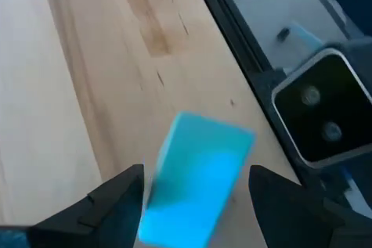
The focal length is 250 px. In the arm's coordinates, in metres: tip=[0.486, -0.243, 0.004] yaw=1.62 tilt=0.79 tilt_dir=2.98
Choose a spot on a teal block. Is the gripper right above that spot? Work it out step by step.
Teal block: at (196, 190)
Where the gripper would land: (201, 177)
Error right in the image ≈ -0.006 m
Error up in the image ≈ -0.009 m
Image right, in the arm's axes = (cos(yaw), sin(yaw)) = (cos(1.62), sin(1.62)) = (-0.049, 0.999)
Image up, in the arm's axes = (-sin(yaw), cos(yaw)) = (-0.999, -0.049)
Move = error right × image right + error up × image up = -0.006 × (-0.049, 0.999) + (-0.009) × (-0.999, -0.049) = (0.009, -0.006) m
New position = tip + move = (0.486, -0.243) + (0.009, -0.006) = (0.495, -0.249) m
Length of the move = √(0.009² + (-0.006)²) = 0.011 m
Lined up (within 0.02 m)? 0.011 < 0.02, so yes
